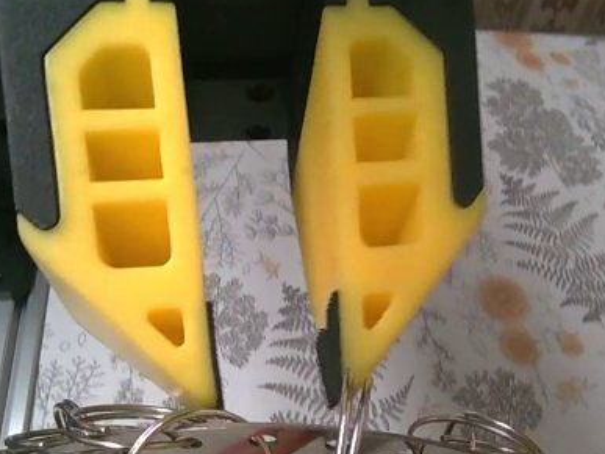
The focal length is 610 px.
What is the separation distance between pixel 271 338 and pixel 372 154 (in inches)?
12.25

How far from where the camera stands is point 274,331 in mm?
408

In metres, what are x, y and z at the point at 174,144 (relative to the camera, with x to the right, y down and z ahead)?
(-0.019, -0.012, 0.094)

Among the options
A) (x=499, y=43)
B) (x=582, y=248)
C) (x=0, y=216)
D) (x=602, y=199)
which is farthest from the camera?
(x=499, y=43)

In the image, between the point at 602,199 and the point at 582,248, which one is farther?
the point at 602,199

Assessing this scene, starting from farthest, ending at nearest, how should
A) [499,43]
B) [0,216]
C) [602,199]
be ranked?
[499,43] → [602,199] → [0,216]

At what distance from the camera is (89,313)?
0.093 meters

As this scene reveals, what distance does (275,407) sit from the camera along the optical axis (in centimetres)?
37.1

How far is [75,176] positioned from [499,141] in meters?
0.528

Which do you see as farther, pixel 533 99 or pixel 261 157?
pixel 533 99

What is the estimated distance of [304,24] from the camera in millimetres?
127

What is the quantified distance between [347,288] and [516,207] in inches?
17.84

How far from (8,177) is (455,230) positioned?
392 mm

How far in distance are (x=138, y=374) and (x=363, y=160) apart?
31.0cm

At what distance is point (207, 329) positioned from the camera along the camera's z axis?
3.55 inches

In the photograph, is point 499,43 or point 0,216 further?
point 499,43

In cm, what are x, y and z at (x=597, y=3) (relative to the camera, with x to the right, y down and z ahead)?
(37.0, -27.7, 77.6)

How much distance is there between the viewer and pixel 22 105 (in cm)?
9.2

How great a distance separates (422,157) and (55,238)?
2.28 inches

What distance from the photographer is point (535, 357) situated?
0.415 m

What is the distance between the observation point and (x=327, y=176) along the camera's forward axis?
0.105 meters

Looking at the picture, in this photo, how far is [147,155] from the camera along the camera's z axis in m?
0.098

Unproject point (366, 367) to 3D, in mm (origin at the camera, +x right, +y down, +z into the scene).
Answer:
(10, 22, 93)
